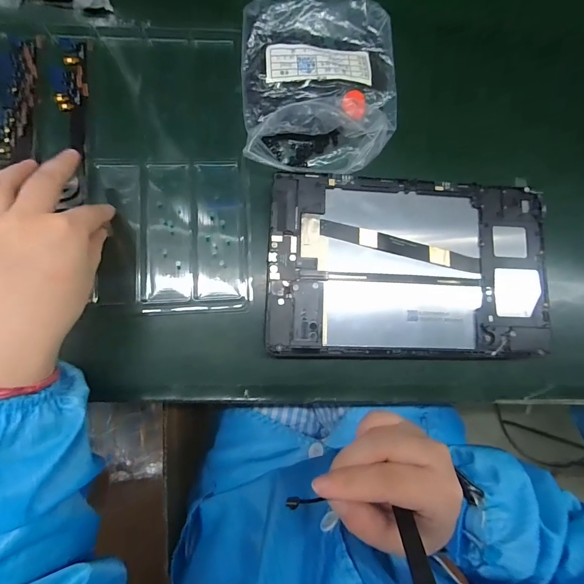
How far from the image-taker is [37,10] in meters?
0.32

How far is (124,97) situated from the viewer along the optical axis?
0.31m

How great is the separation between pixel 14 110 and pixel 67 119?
0.141 feet

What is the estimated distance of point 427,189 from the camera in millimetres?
287

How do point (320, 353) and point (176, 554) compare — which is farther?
point (176, 554)

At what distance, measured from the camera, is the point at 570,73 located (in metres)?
0.41

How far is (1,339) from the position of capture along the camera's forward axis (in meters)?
0.20

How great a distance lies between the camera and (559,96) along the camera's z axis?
43.4 centimetres

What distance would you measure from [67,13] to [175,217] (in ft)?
0.72

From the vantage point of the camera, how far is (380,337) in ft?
0.89

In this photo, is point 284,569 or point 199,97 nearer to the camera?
point 284,569

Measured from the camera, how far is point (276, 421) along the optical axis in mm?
435

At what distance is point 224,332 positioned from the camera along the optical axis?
0.971ft

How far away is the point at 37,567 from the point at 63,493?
62 mm

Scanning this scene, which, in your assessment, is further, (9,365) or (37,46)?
(37,46)

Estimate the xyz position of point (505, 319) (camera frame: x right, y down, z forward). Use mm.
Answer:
(182, 23, 276)

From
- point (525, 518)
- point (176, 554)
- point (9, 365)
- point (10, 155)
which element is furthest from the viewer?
point (176, 554)

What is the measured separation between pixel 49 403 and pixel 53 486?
5.0 centimetres

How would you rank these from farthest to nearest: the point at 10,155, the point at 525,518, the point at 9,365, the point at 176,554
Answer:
the point at 176,554 → the point at 10,155 → the point at 525,518 → the point at 9,365

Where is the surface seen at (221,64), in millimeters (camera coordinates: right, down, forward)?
(-64, -212, 316)

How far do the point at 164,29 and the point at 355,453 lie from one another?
38.9 cm

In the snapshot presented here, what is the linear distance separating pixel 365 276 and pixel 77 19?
0.35 metres

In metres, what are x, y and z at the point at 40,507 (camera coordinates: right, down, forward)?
(-0.144, 0.124, 0.206)
